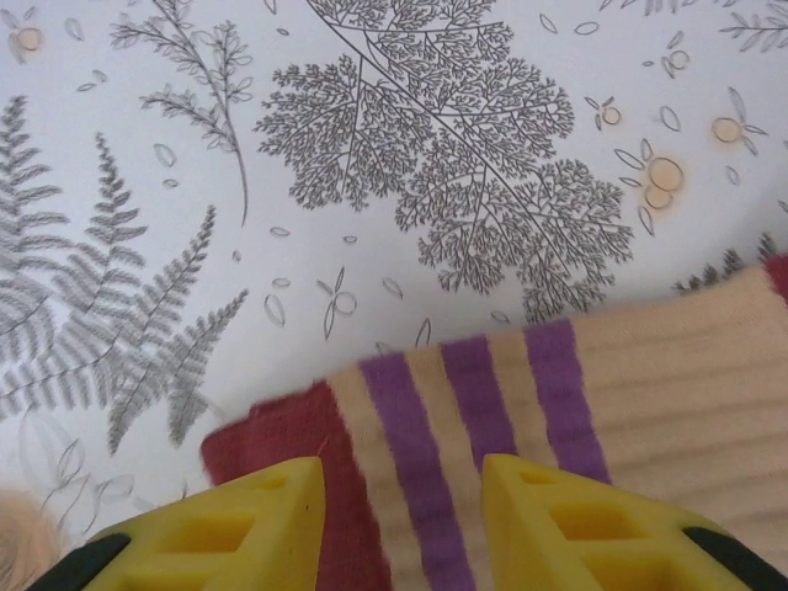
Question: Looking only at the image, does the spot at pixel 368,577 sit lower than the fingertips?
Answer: Yes.

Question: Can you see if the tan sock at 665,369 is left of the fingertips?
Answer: No.

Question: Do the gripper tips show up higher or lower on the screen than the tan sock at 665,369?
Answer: The gripper tips are lower in the camera image.

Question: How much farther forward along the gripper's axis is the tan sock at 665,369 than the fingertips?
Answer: About 4.2 centimetres along the axis.

